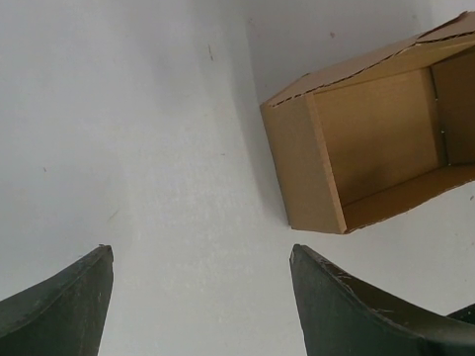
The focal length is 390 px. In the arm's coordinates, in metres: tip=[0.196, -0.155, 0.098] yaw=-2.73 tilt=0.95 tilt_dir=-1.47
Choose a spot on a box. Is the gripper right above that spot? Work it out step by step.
Box: at (384, 130)
Where the gripper would land: (142, 230)
Offset right in the picture ≈ 0.198 m
Offset up in the picture ≈ 0.074 m
Picture right, in the arm's axes = (cos(yaw), sin(yaw)) = (cos(-2.73), sin(-2.73)) = (-0.916, -0.400)
Picture up, in the arm's axes = (-sin(yaw), cos(yaw)) = (0.400, -0.916)
Move = offset right · picture right + offset up · picture up = 0.198 · (-0.916, -0.400) + 0.074 · (0.400, -0.916) = (-0.152, -0.147) m
Target = tip + move = (0.196, -0.155) + (-0.152, -0.147) = (0.044, -0.302) m
Distance to move = √((-0.152)² + (-0.147)²) = 0.211 m
Lined up (within 0.02 m)? 0.211 ≥ 0.02, so no
